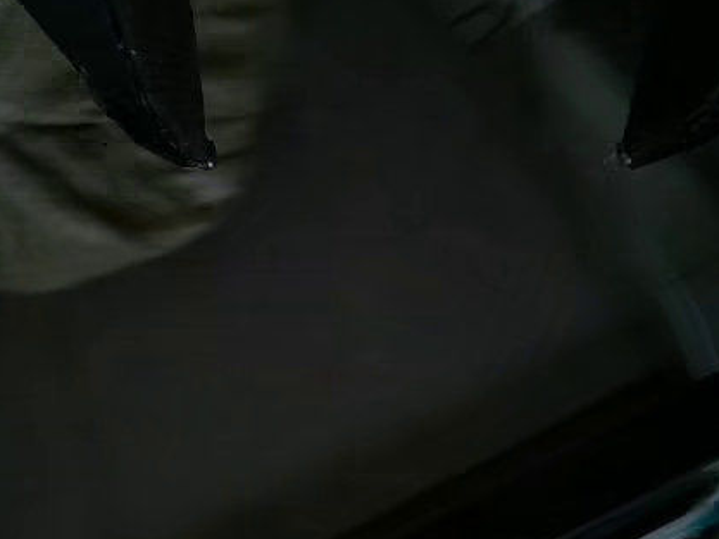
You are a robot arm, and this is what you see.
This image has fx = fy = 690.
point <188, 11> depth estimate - 0.094 meters
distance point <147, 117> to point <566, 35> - 0.797 meters
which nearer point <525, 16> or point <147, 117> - Point <147, 117>
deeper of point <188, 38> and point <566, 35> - Point <566, 35>
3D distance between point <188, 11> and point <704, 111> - 0.072 meters
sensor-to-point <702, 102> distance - 0.087 meters
